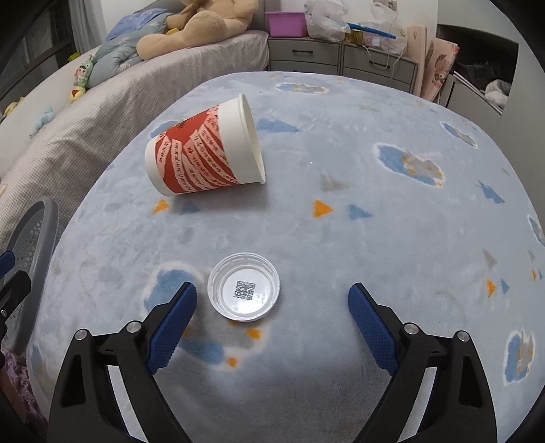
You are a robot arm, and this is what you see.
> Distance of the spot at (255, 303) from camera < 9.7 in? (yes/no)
yes
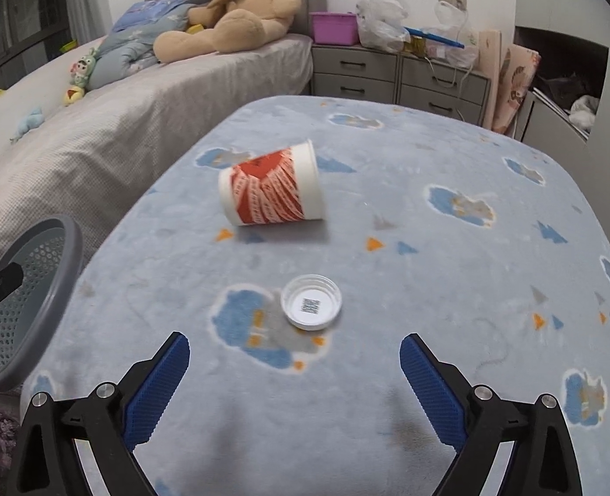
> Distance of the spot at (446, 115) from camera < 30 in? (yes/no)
no
